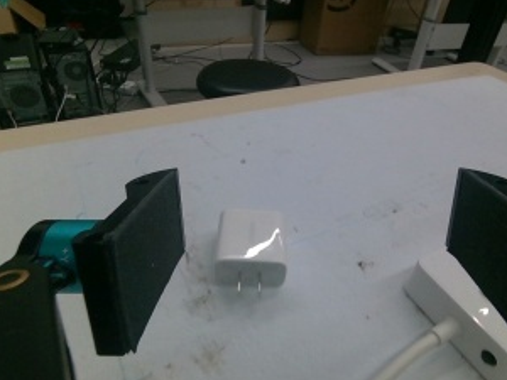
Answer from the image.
Q1. The white charger width? Use a full sentence.
A1. From the image, the width of the white charger is estimated at 0.043 m.

Q2. Estimate the distance between the camera and the white charger. Use a full sentence.
A2. The white charger is at a depth of 0.229 m.

